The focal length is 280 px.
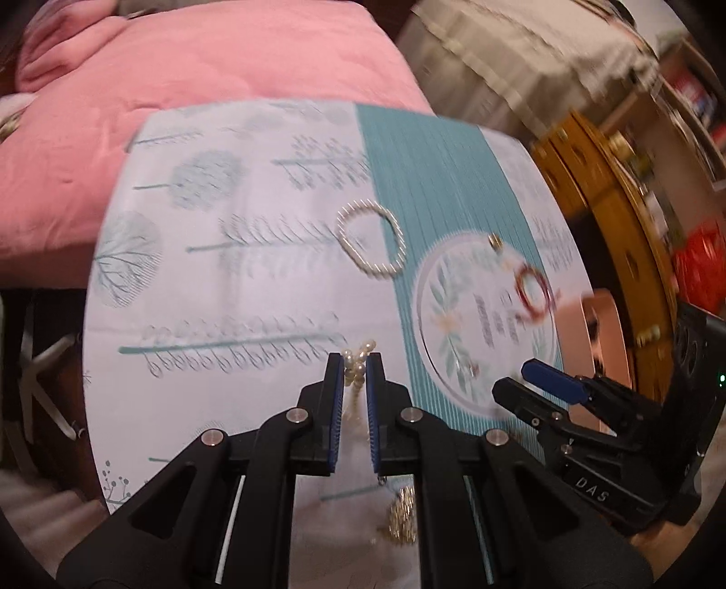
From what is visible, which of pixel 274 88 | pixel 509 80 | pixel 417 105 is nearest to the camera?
pixel 274 88

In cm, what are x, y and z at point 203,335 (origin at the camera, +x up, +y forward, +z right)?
(-3.9, 18.9, -11.7)

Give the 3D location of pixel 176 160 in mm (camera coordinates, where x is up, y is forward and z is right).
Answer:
(138, 239, -199)

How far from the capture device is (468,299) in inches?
10.23

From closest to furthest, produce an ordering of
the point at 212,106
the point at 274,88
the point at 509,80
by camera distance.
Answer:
the point at 212,106, the point at 274,88, the point at 509,80

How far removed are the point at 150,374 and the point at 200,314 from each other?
66 mm

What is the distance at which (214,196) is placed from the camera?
235 millimetres

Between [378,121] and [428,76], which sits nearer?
[378,121]

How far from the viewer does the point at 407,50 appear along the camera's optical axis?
1.489 metres

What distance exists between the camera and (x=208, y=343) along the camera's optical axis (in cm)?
18.8

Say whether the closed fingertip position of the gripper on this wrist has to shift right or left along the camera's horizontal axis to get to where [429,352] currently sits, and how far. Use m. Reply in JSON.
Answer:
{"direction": "right", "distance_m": 0.064}

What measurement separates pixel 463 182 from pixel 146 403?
412mm

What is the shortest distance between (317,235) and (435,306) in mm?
124

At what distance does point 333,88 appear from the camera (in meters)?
0.547

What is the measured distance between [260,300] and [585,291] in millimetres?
453

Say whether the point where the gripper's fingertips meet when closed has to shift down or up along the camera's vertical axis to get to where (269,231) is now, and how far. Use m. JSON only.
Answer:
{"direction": "up", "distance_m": 0.081}

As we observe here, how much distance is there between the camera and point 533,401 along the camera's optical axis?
0.130 metres

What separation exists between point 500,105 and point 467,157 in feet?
2.885

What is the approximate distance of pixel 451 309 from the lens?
0.823ft

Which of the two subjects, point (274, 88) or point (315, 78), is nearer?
point (274, 88)

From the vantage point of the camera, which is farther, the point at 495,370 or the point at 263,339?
the point at 495,370

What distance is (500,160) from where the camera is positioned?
38.3 centimetres

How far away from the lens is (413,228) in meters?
0.275

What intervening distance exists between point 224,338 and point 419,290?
0.560ft

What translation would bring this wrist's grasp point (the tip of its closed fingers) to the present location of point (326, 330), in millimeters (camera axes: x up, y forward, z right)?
(-1, 85, -23)

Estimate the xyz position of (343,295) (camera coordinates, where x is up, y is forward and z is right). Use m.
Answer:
(-0.009, 0.230, -0.010)

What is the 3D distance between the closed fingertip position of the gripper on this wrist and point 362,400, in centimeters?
8.6
